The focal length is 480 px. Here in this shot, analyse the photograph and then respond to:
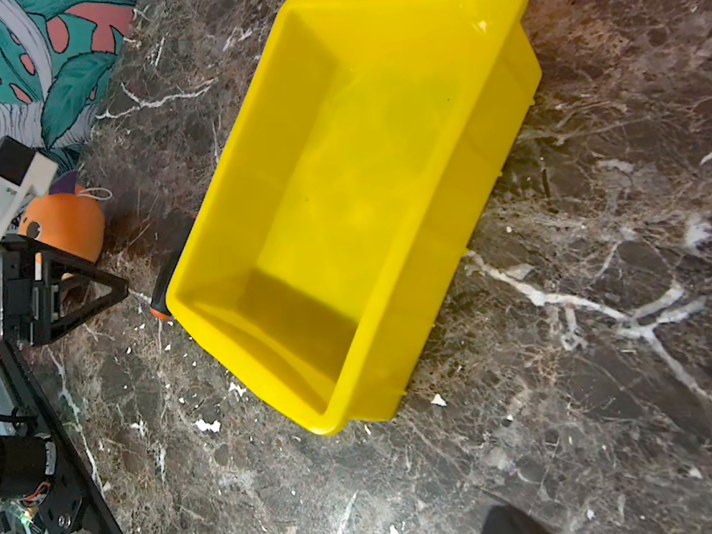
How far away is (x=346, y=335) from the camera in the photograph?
0.347 m

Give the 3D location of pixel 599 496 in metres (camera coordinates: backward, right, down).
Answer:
(-0.265, 0.108, 0.100)

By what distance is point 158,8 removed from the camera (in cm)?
62.9

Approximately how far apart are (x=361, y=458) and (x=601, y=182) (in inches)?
7.99

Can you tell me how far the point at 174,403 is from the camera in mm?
432

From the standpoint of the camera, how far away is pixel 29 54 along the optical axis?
2.035ft

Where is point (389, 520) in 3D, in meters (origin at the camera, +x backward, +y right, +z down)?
(-0.309, 0.016, 0.143)

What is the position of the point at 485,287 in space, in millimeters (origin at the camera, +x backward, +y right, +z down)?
(-313, 70, 11)

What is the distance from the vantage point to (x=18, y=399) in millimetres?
590

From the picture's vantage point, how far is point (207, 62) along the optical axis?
0.531 meters

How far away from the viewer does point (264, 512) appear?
1.162ft

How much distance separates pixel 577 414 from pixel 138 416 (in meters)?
0.376

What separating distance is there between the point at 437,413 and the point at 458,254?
0.089 metres

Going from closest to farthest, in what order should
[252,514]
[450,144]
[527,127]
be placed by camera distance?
[450,144] → [527,127] → [252,514]

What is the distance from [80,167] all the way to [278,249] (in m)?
0.454

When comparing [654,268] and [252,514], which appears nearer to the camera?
[654,268]

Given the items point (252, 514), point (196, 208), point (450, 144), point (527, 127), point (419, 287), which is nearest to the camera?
point (450, 144)

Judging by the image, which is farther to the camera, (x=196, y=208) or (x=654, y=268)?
(x=196, y=208)

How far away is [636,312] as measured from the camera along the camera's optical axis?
27.5 cm

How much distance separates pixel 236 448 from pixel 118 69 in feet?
1.840

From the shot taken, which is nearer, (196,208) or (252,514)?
(252,514)

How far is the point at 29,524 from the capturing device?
0.501m

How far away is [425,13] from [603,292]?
6.73 inches
